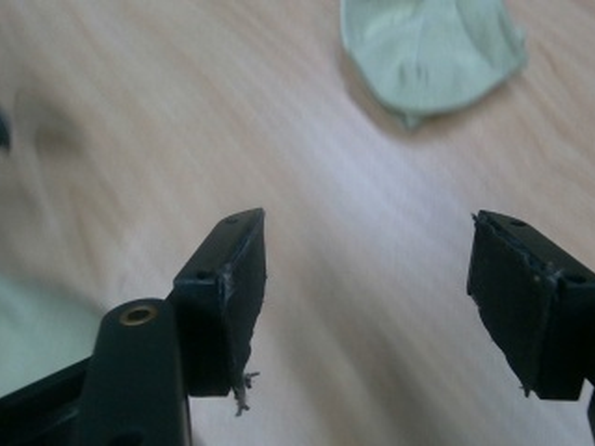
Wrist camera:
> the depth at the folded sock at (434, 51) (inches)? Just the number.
7.1
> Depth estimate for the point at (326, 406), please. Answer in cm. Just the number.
14.5
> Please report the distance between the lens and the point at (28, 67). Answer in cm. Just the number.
21.4
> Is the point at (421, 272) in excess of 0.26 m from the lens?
Nope
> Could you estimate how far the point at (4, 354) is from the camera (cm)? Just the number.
16.0
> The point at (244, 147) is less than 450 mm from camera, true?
Yep
